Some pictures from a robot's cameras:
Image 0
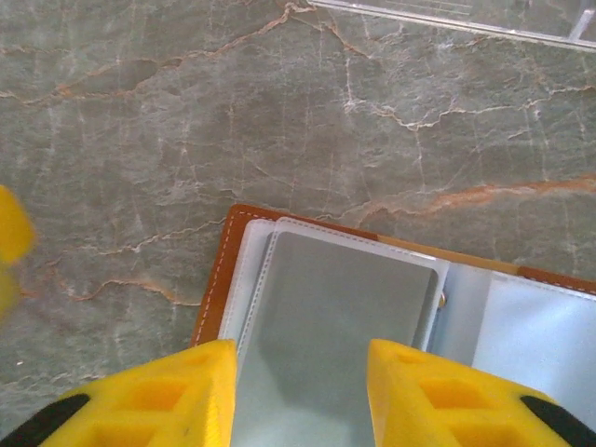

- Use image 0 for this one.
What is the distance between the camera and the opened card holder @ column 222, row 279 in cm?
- 14.1 centimeters
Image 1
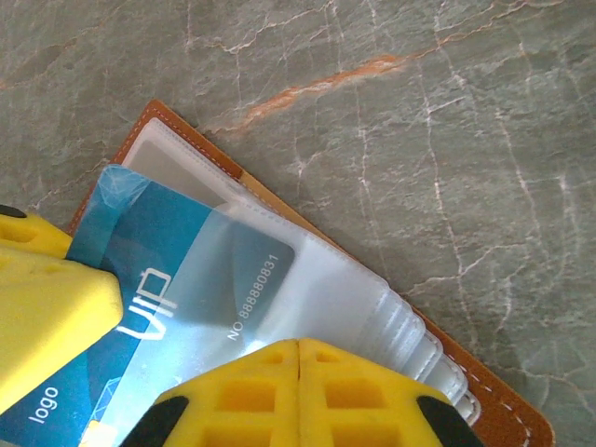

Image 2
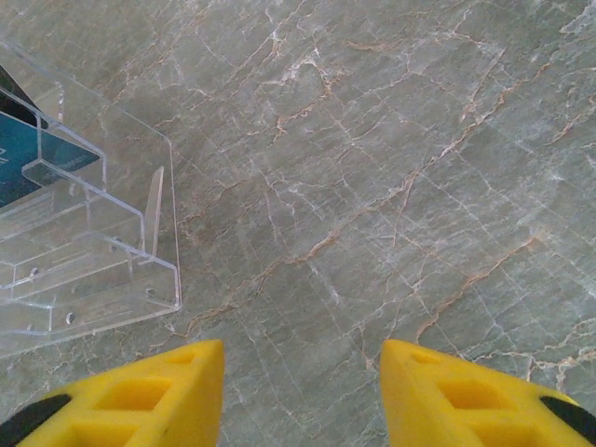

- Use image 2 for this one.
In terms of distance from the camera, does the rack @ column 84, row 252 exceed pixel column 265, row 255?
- Yes
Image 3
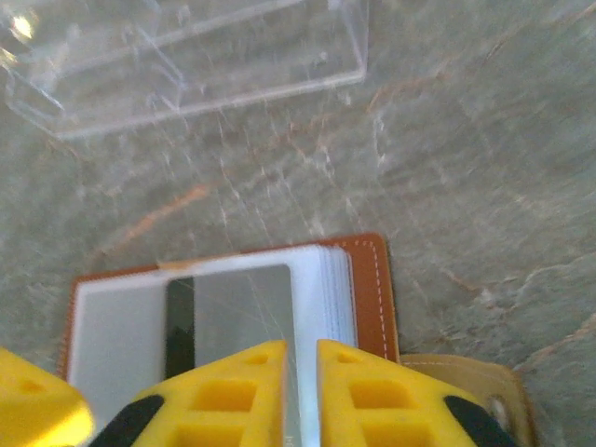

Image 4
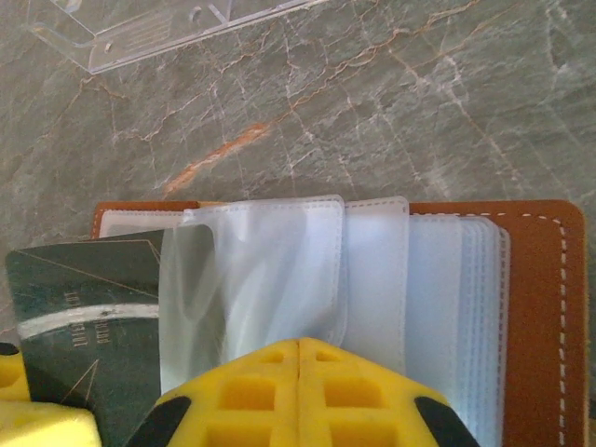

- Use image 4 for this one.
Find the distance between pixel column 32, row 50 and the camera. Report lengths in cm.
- 23.8 centimeters
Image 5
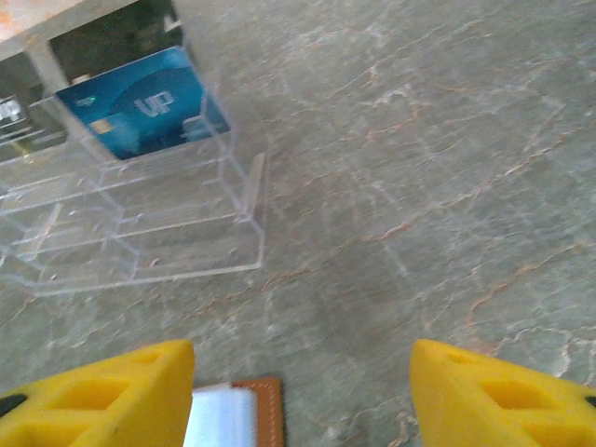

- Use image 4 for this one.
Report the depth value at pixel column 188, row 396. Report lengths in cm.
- 6.4 centimeters
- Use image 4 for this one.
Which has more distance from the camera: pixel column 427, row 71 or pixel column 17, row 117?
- Pixel column 17, row 117
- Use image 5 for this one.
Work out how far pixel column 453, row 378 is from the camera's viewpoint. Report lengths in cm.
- 7.0 centimeters
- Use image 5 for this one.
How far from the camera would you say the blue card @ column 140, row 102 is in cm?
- 20.3 centimeters
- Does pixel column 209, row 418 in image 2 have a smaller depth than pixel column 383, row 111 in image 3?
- Yes
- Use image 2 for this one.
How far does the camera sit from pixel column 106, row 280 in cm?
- 21.2 centimeters
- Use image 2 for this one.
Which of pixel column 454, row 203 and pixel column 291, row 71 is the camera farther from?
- Pixel column 291, row 71
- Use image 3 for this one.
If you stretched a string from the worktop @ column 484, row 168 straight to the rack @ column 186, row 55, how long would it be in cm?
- 16.1 centimeters
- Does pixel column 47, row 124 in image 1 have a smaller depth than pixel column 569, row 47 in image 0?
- No
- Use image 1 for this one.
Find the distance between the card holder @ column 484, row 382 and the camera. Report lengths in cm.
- 8.0 centimeters
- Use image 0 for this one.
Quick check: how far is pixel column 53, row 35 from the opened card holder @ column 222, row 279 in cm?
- 16.9 centimeters
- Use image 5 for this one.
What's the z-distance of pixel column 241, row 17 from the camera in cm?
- 35.2 centimeters
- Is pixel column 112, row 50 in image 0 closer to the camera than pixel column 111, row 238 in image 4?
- No
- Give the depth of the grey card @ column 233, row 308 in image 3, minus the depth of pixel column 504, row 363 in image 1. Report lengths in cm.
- 5.6 centimeters
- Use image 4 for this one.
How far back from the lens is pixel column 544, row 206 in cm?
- 7.5 centimeters
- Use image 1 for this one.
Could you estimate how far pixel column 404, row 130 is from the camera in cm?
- 10.0 centimeters
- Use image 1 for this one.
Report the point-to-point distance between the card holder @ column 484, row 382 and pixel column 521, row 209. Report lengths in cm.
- 4.0 centimeters
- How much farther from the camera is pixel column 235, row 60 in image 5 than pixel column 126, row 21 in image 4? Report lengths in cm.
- 14.5 centimeters
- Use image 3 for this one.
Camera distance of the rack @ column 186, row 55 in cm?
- 19.6 centimeters
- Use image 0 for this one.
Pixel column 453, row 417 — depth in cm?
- 5.8 centimeters
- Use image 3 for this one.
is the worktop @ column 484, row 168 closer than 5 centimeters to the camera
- No
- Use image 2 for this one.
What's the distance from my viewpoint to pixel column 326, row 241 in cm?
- 16.5 centimeters
